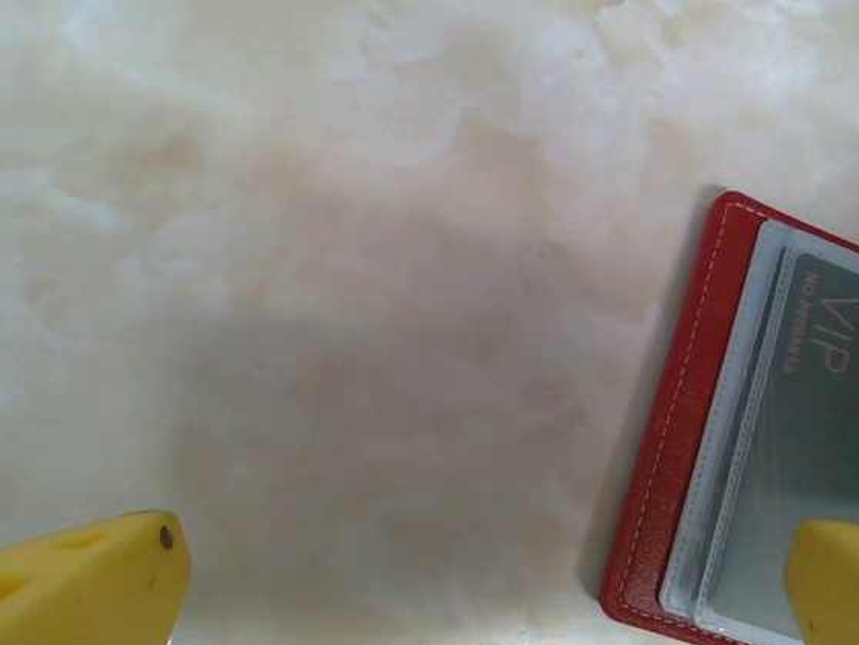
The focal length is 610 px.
the wallet at pixel (x=819, y=390) sideways distance from gripper - 0.078 meters to the right.
forward gap from the gripper tips along the gripper's pointing direction to the red folding card holder at pixel (x=671, y=439) - 0.042 meters.
the wallet at pixel (x=819, y=390) depth - 0.140 meters.
the red folding card holder at pixel (x=671, y=439) side relative to gripper (left/right) - Right.
